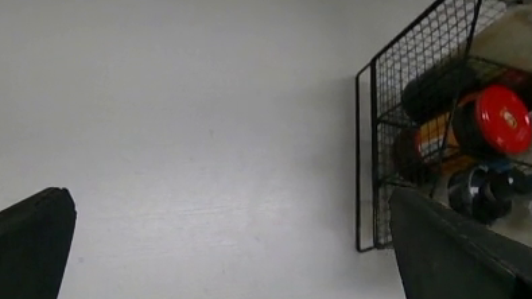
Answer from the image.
Measured against the claw, the red-lidded jar located at (492, 125) lies right.
The red-lidded jar located at (492, 125) lies ahead of the gripper tips, along the gripper axis, by 22.5 centimeters.
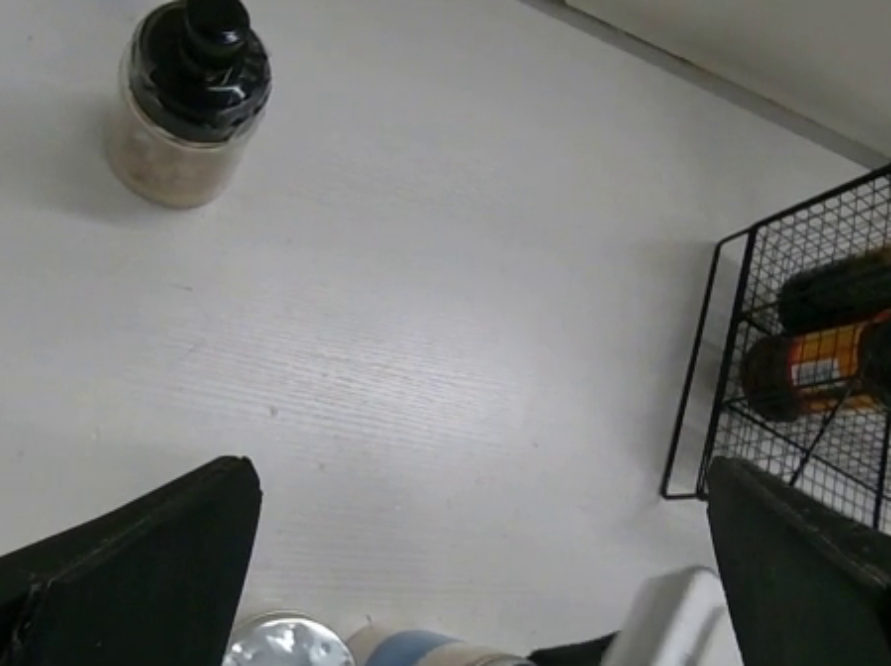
Measured against the claw, the bottle located at (195, 74) lies left.
The bottle located at (195, 74) lies ahead of the gripper tips, along the gripper axis, by 22.5 centimeters.
